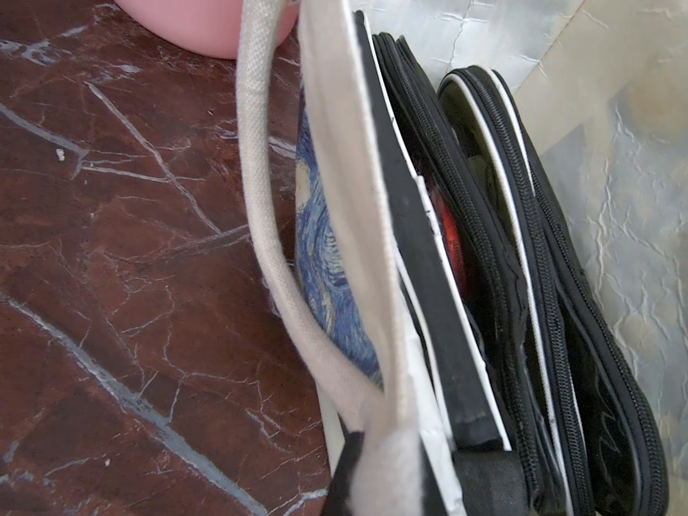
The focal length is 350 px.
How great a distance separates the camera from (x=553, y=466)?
0.135 metres

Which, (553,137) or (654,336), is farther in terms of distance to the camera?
(553,137)

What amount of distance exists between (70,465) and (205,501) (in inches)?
2.64

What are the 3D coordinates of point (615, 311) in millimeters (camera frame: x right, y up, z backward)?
(172, -32, -200)

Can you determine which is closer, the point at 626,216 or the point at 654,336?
the point at 654,336

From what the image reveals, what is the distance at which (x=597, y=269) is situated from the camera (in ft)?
0.706

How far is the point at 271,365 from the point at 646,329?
234 mm

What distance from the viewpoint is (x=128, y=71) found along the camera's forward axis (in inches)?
11.37

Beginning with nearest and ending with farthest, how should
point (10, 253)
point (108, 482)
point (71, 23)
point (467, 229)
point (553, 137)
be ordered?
1. point (467, 229)
2. point (108, 482)
3. point (10, 253)
4. point (553, 137)
5. point (71, 23)

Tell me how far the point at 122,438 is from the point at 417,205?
19.3 centimetres

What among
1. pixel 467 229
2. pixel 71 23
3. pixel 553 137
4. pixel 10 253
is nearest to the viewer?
pixel 467 229

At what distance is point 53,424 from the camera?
193 mm

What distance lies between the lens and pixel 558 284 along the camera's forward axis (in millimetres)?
164

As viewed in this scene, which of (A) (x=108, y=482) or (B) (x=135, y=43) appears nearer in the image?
(A) (x=108, y=482)

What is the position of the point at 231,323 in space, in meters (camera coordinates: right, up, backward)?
(-0.074, -0.041, -0.243)

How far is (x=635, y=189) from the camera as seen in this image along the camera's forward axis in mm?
199

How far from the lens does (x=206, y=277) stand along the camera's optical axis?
249mm

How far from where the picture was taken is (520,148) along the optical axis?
0.186 metres

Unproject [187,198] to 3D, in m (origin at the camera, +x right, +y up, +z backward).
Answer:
(-0.113, 0.041, -0.266)

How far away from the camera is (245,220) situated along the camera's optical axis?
0.276 metres

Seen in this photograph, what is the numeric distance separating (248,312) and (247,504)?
0.107 metres

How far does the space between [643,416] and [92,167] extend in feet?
1.122

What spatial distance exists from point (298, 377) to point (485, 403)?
0.511ft
